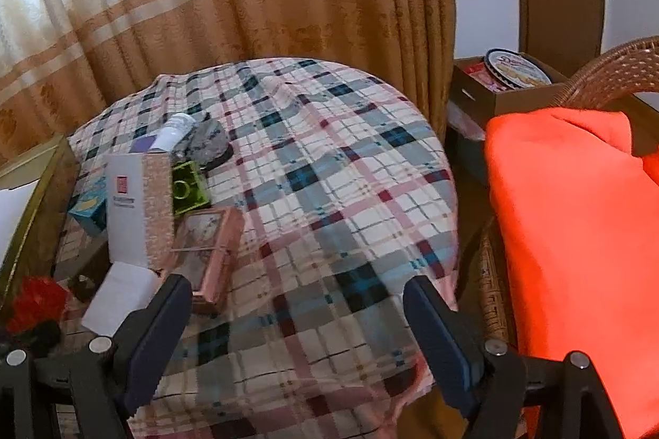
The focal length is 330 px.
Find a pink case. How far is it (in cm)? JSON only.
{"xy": [208, 250], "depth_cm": 18.7}
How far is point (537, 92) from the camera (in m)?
0.702
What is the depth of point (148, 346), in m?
0.070
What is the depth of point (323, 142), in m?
0.261
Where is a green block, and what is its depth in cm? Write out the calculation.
Pixel: (187, 189)
Endpoints: (179, 163), (193, 211)
Apparent size = √((193 − 179)² + (211 − 163)²) = 50 px
Actual size ≈ 3.5 cm
Depth = focal length × actual size / apparent size = 330 × 3.5 / 50 = 23.1 cm
